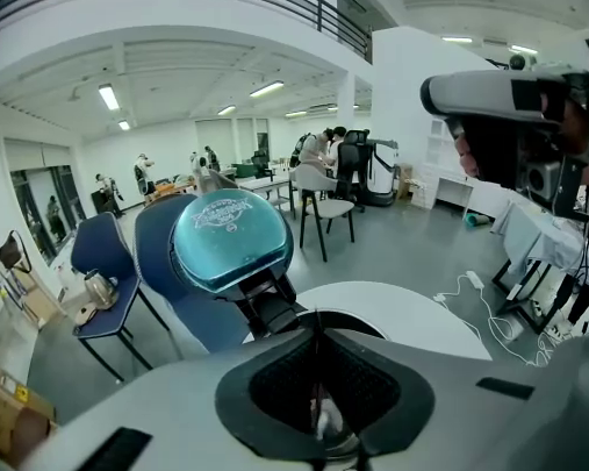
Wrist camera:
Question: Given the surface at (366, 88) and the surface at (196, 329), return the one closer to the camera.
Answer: The surface at (196, 329).

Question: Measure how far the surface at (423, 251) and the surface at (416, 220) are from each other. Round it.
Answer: 0.9 metres.

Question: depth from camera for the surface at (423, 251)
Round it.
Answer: 1.7 metres.

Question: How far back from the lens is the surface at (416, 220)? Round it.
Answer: 2.3 metres.

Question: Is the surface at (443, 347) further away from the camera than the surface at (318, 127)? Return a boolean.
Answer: False

